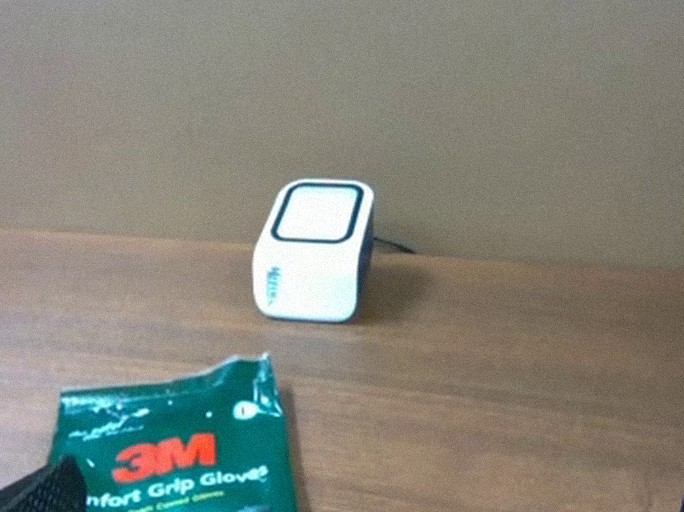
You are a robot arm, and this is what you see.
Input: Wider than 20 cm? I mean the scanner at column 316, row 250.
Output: no
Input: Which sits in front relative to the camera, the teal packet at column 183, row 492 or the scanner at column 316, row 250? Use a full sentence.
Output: Comparing the teal packet at column 183, row 492 with the scanner at column 316, row 250, the nearer to the camera is the teal packet.
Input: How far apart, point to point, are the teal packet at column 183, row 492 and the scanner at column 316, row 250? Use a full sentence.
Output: The segment joining the teal packet at column 183, row 492 and the scanner at column 316, row 250 has a length of 23.0 cm.
